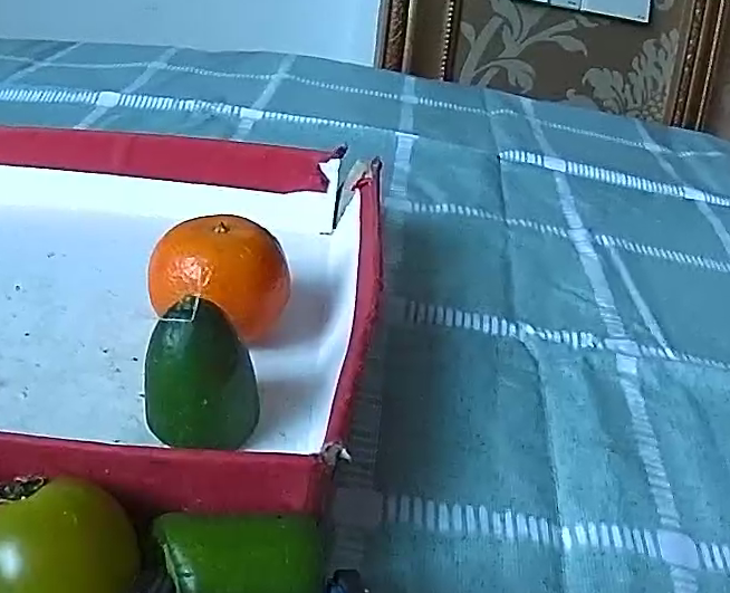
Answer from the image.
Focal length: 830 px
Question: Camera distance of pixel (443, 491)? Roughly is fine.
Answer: 22 cm

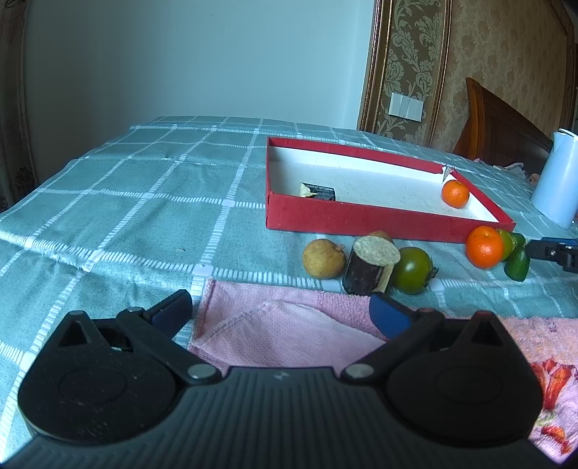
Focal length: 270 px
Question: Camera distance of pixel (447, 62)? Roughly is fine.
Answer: 87 cm

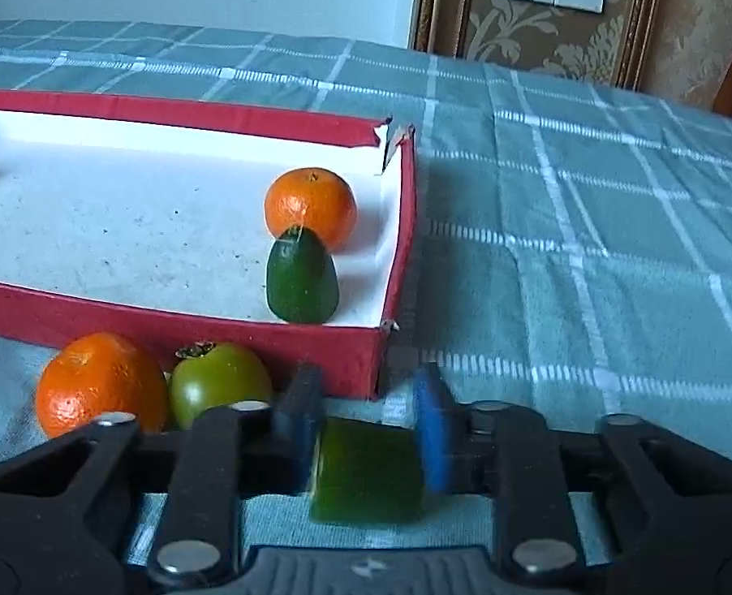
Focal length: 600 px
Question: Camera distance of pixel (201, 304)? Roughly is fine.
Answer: 26 cm

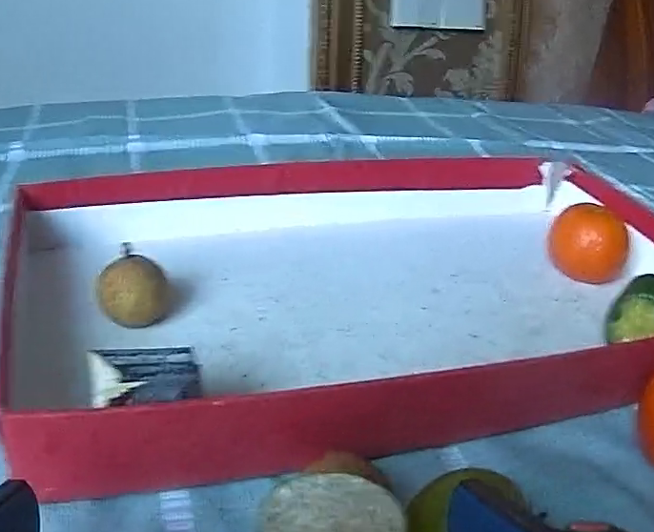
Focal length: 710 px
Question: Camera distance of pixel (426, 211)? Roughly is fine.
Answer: 40 cm

